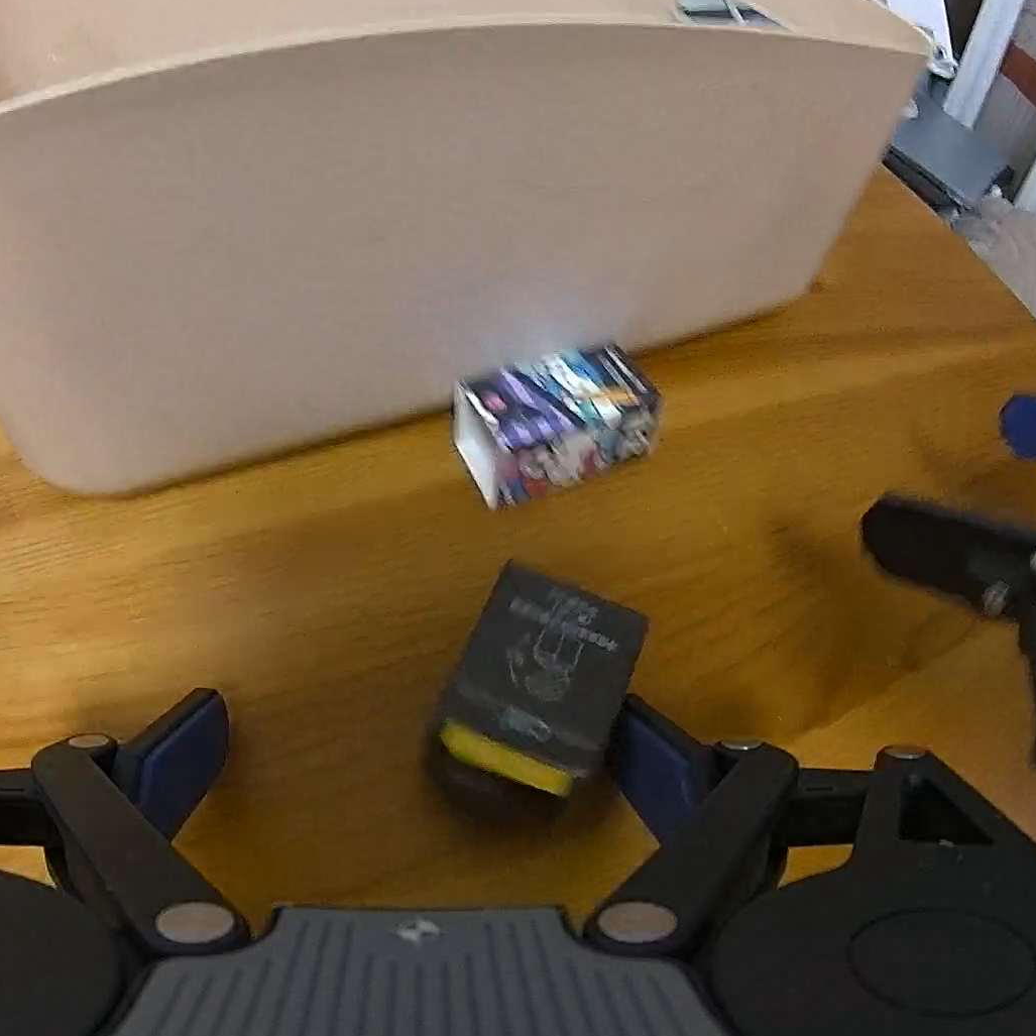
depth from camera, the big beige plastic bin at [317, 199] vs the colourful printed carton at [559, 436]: closer
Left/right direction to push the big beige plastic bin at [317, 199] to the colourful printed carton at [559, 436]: right.
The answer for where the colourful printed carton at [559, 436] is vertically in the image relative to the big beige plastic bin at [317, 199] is down.
